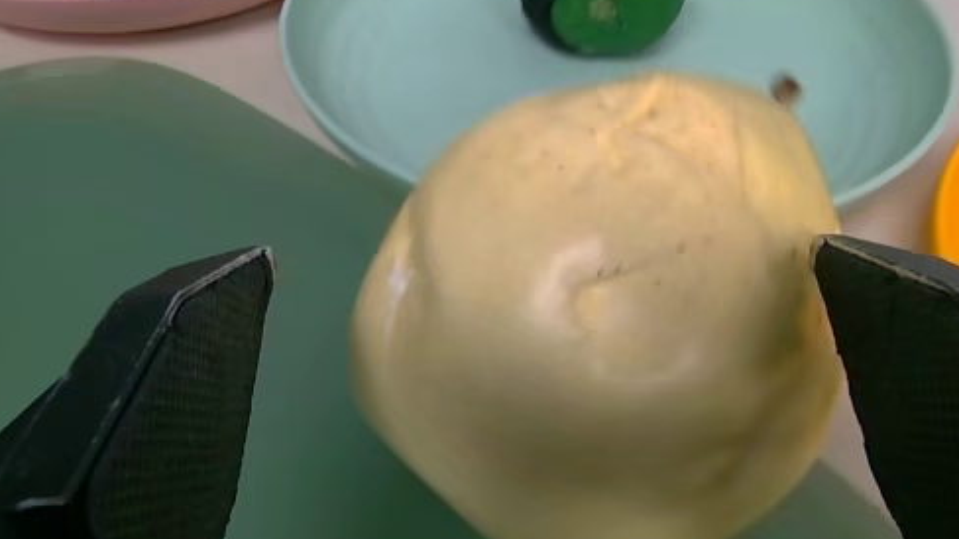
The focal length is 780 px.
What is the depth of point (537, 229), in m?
0.096
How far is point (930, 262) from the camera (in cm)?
8.1
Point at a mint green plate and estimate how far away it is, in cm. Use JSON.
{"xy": [407, 36], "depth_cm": 25.7}
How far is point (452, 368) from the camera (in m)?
0.094
